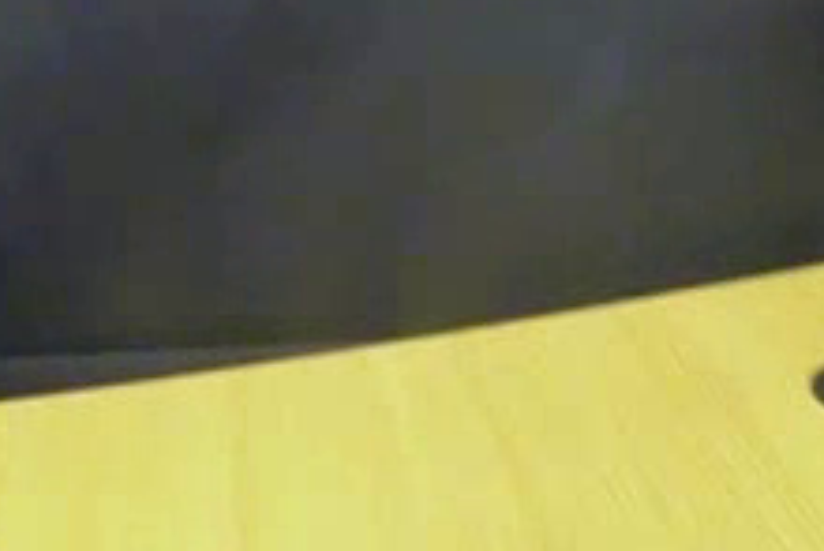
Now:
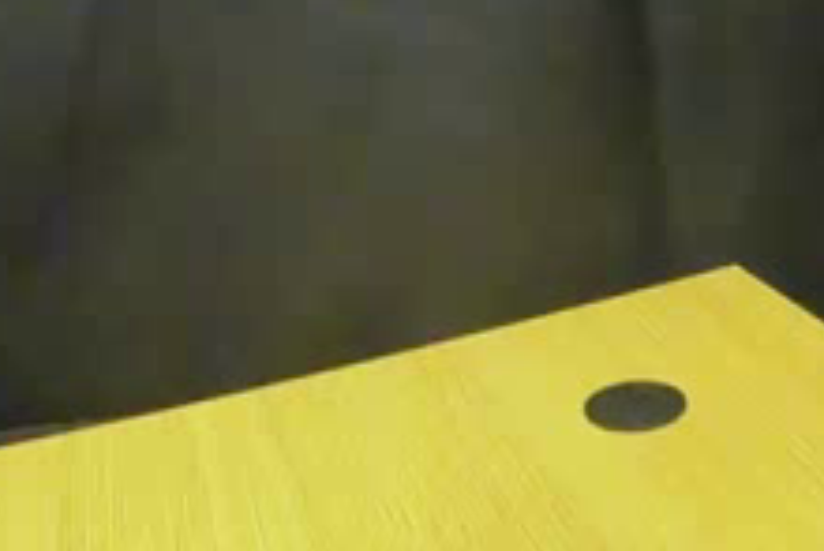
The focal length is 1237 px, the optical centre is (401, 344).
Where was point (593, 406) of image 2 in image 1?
[819, 383]
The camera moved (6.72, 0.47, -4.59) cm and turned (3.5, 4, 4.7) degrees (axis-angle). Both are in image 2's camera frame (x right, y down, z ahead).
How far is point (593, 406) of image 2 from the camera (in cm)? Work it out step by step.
Match in image 1: (819, 383)
Lens distortion: too large to triangulate
Depth by eye ≈ 64.0 cm
